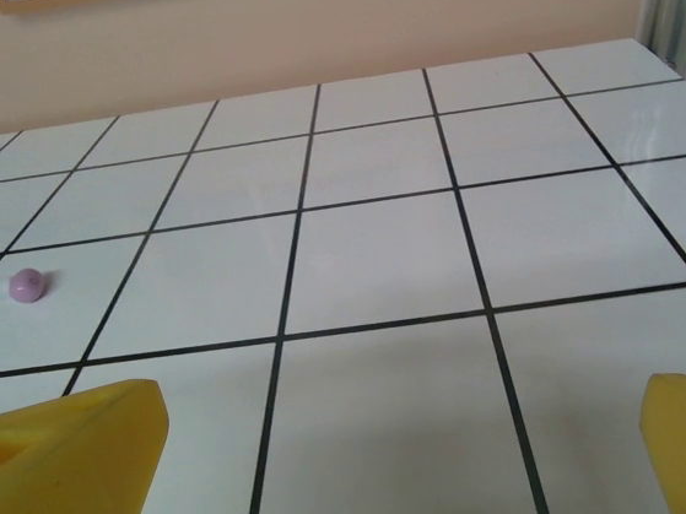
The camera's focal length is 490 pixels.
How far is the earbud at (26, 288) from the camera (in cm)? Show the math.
True size ≈ 1.9 cm
Edge pixels: (26, 269), (26, 302)
Apparent size = 302 − 269 = 33 px
Depth = focal length × true size ÷ apparent size = 490 × 1.9 ÷ 33 = 28.2 cm
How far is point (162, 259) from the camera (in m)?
0.290
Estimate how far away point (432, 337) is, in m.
0.220
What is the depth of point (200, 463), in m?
0.189
